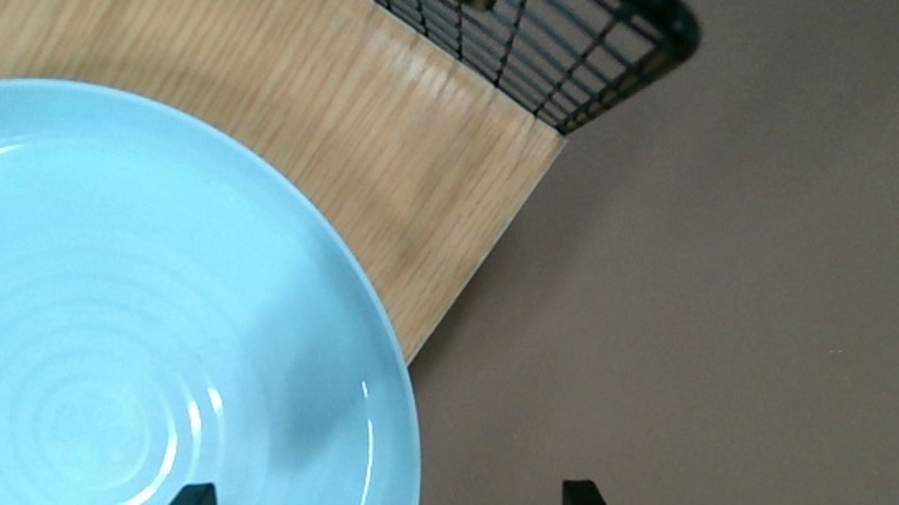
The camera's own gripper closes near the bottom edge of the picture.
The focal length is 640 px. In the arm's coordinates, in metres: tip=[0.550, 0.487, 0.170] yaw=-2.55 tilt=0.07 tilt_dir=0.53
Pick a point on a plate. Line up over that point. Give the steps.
Plate: at (137, 319)
Where the gripper would land: (390, 497)
Offset right in the picture ~ -0.067 m
Offset up in the picture ~ 0.046 m
Picture right, in the arm's axes = (cos(yaw), sin(yaw)) = (cos(-2.55), sin(-2.55)) = (-0.830, -0.558)
Picture up, in the arm's axes = (-sin(yaw), cos(yaw)) = (0.558, -0.830)
Move = offset right * picture right + offset up * picture up = -0.067 * (-0.830, -0.558) + 0.046 * (0.558, -0.830) = (0.081, -0.001) m
Target = tip + move = (0.550, 0.487) + (0.081, -0.001) = (0.631, 0.486) m
Distance to move = sqrt(0.081**2 + (-0.001)**2) = 0.081 m
Already lined up (within 0.02 m)? 0.081 >= 0.02, so no
